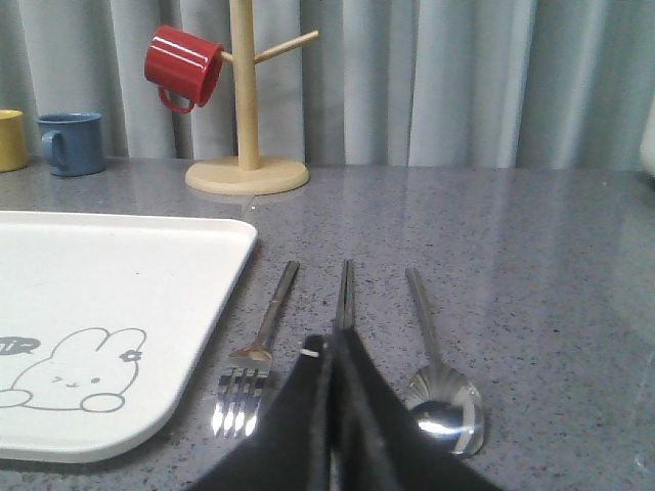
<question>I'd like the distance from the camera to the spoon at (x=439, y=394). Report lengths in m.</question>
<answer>Around 0.255 m.</answer>
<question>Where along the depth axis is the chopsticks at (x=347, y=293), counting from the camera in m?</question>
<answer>Around 0.353 m.</answer>
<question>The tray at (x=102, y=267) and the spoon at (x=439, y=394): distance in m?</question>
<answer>Around 0.266 m.</answer>
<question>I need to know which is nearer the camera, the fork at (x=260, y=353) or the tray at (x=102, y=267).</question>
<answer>The fork.</answer>
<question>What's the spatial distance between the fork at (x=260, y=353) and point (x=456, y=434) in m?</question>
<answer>Around 0.112 m.</answer>
